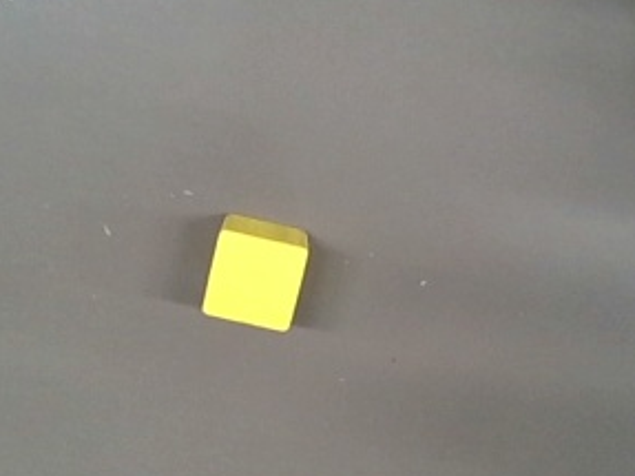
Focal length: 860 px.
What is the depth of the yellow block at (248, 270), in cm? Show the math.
Physical size ≈ 4.8 cm
Endpoints: (214, 262), (300, 283)
Size in the image = √((300 - 214)² + (283 - 262)²) = 89 px
Depth = focal length · physical size / size in the image = 860 · 4.8 / 89 = 46.4 cm
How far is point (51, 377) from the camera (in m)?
0.53
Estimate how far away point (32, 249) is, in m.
0.52
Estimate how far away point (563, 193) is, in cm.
51.6
